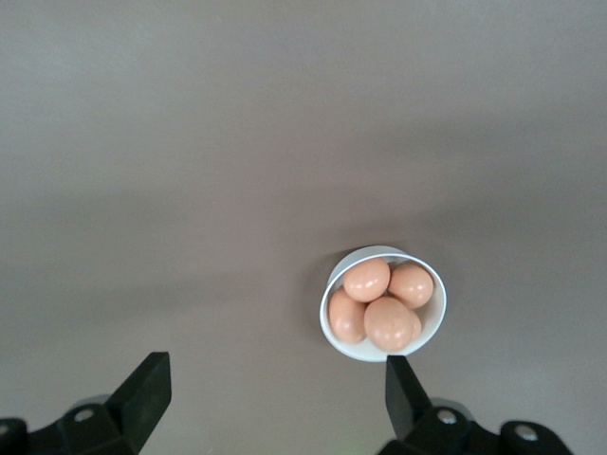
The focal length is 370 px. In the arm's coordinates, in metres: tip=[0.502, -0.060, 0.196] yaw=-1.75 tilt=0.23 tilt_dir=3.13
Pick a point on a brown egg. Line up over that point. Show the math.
Brown egg: at (367, 279)
Where the gripper would land: (283, 220)
Error right in the image: about 0.073 m
Error up in the image: about -0.041 m
Image right, in the arm's axes = (cos(yaw), sin(yaw)) = (cos(-1.75), sin(-1.75)) = (-0.178, -0.984)
Image up, in the arm's axes = (-sin(yaw), cos(yaw)) = (0.984, -0.178)
Move = error right * image right + error up * image up = 0.073 * (-0.178, -0.984) + (-0.041) * (0.984, -0.178) = (-0.053, -0.065) m
Goal = tip + move = (0.502, -0.060) + (-0.053, -0.065) = (0.449, -0.125) m
Distance to move = sqrt((-0.053)^2 + (-0.065)^2) = 0.084 m
Lined up before the move (within 0.02 m)? 0.084 >= 0.02, so no
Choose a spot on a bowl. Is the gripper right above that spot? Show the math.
Bowl: at (431, 313)
Where the gripper would land: (283, 220)
Error right in the image: about 0.140 m
Error up in the image: about -0.085 m
Image right, in the arm's axes = (cos(yaw), sin(yaw)) = (cos(-1.75), sin(-1.75)) = (-0.178, -0.984)
Image up, in the arm's axes = (-sin(yaw), cos(yaw)) = (0.984, -0.178)
Move = error right * image right + error up * image up = 0.140 * (-0.178, -0.984) + (-0.085) * (0.984, -0.178) = (-0.109, -0.123) m
Goal = tip + move = (0.502, -0.060) + (-0.109, -0.123) = (0.393, -0.183) m
Distance to move = sqrt((-0.109)^2 + (-0.123)^2) = 0.164 m
Lined up (within 0.02 m)? 0.164 >= 0.02, so no
